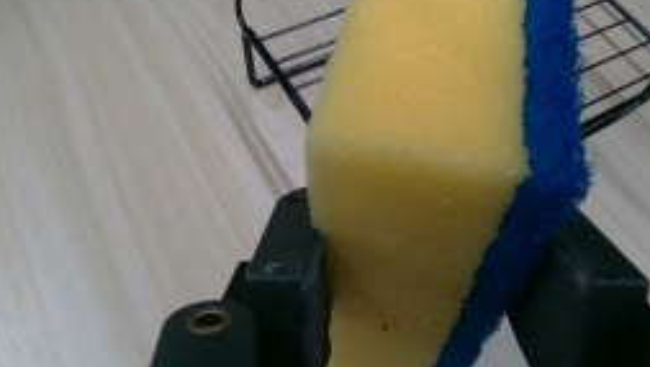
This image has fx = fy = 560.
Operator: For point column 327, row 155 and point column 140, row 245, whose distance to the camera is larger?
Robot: Point column 140, row 245.
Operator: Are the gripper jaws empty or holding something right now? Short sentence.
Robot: The jaws are closed around an object and holding it.
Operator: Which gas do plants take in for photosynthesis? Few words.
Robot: Carbon dioxide
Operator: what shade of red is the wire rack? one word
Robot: Black
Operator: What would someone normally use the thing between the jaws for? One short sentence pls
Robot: It's normally used for scrubbing dishes and wiping surfaces clean.
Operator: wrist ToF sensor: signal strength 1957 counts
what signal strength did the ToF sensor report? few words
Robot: 1957 counts
